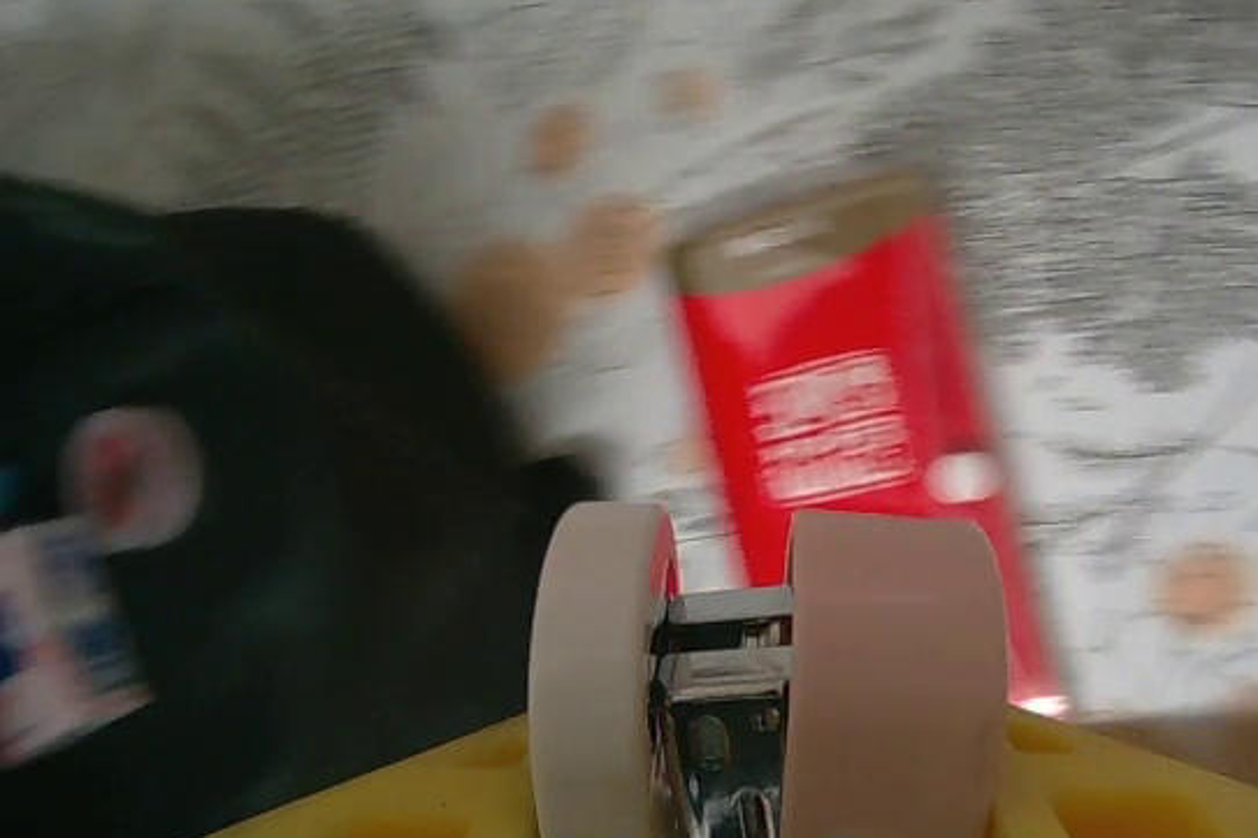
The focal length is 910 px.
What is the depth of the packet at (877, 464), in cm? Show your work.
Real size ~ 7.5 cm
Endpoints: (729, 501), (994, 435)
Size in pixels = sqrt((994 - 729)**2 + (501 - 435)**2) = 273 px
Distance = focal length * real size / size in pixels = 910 * 7.5 / 273 = 25.0 cm
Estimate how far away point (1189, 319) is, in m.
0.218
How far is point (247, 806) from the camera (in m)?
0.284
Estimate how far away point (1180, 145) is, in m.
0.218
